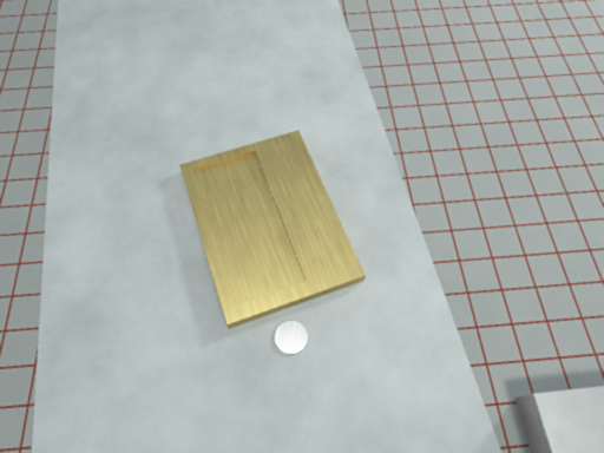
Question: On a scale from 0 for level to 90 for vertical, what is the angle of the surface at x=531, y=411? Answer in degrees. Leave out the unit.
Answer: 90

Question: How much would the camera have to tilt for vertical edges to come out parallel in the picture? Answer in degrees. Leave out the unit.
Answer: 63

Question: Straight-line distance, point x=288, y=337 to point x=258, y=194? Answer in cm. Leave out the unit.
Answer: 11.0

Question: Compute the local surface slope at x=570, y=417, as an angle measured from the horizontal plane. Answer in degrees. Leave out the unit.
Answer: 0

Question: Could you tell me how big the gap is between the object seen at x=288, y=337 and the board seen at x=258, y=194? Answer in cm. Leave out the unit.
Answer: 0.9

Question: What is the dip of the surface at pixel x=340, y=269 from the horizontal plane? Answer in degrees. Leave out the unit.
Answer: 0

